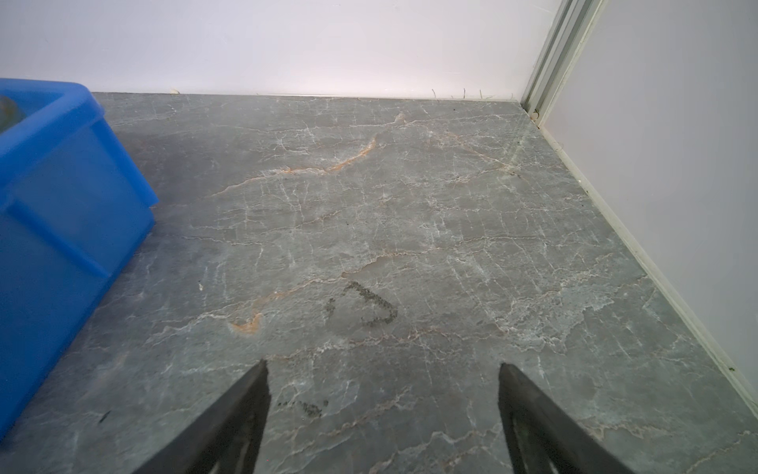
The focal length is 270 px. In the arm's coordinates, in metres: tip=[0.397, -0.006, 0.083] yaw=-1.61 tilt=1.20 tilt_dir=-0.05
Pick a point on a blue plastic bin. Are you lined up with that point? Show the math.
Blue plastic bin: pixel (77, 196)
Going straight down, the gripper lands at: (377, 417)
Error right in the image ≈ -0.181 m
Error up in the image ≈ 0.095 m
Image right, in the arm's axes = (cos(yaw), sin(yaw)) = (cos(-1.61), sin(-1.61)) = (-0.039, -0.999)
Image up, in the arm's axes = (-sin(yaw), cos(yaw)) = (0.999, -0.039)
Move = error right * image right + error up * image up = -0.181 * (-0.039, -0.999) + 0.095 * (0.999, -0.039) = (0.102, 0.177) m
Target = tip + move = (0.397, -0.006) + (0.102, 0.177) = (0.499, 0.171) m
Distance to move = sqrt(0.102^2 + 0.177^2) = 0.204 m
Lined up (within 0.02 m)? 0.204 >= 0.02, so no
